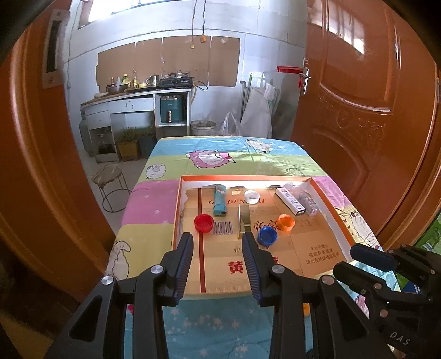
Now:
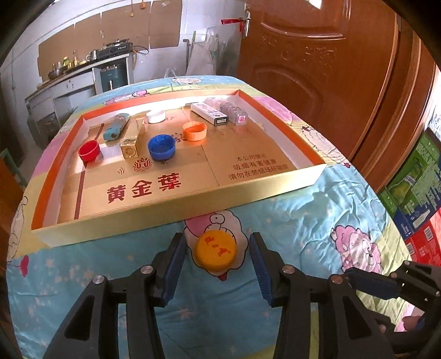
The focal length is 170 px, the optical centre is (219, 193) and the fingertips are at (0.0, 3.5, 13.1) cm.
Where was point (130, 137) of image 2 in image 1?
[238, 219]
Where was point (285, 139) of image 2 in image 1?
[339, 230]
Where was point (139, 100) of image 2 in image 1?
[236, 177]
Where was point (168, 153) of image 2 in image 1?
[272, 243]
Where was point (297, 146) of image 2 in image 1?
[345, 237]
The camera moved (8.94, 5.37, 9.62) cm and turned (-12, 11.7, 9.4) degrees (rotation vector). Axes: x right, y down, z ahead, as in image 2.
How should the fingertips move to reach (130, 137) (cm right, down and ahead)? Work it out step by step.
Same point in image 1: (238, 219)
Lens distortion: too large to triangulate
Depth by eye: about 16.4 cm
Right of the camera: about -10.0 cm
Down from the camera: about -6.2 cm
Offset = (right, down, depth) - fingertips = (-10.0, -6.2, 16.4) - (0.0, 3.5, 13.1) = (-10.0, -9.7, 3.3) cm
Between the fingers? no
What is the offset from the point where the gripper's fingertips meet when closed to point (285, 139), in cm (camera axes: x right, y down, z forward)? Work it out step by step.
Same point in image 1: (339, 230)
Lens distortion: too large to triangulate
Depth by eye: about 20.8 cm
Right of the camera: about 8.9 cm
Down from the camera: about -7.3 cm
Offset = (right, down, depth) - fingertips = (8.9, -7.3, 20.8) - (0.0, 3.5, 13.1) = (8.9, -10.8, 7.7) cm
Between the fingers? no
